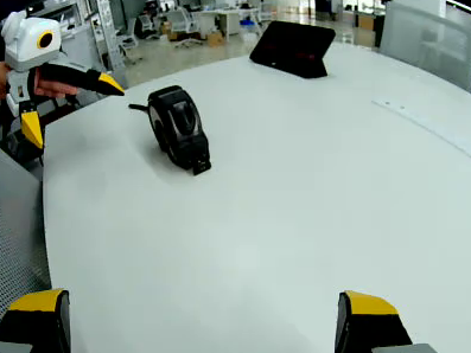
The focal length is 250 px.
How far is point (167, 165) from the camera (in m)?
0.31
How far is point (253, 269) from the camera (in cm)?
18.7
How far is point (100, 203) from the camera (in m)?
0.27
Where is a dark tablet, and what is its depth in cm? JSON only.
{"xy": [294, 49], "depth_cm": 54.7}
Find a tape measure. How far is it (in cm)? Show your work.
Pixel: (179, 128)
Edge pixels: (153, 92), (209, 168)
Apparent size = √((209 − 153)² + (168 − 92)²) = 94 px
True size ≈ 11.2 cm
Depth = focal length × true size / apparent size = 250 × 11.2 / 94 = 29.8 cm
